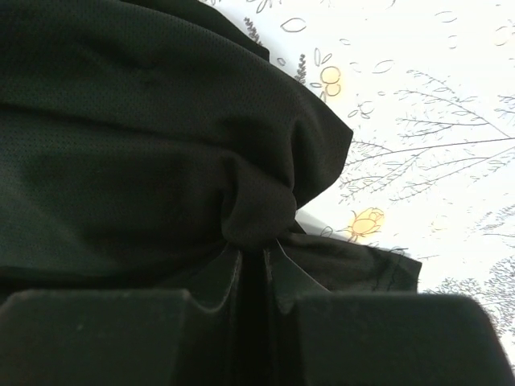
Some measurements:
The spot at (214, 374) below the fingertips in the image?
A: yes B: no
A
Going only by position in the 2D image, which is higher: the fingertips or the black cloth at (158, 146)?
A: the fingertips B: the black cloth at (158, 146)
B
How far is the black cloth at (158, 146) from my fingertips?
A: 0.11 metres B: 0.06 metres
B
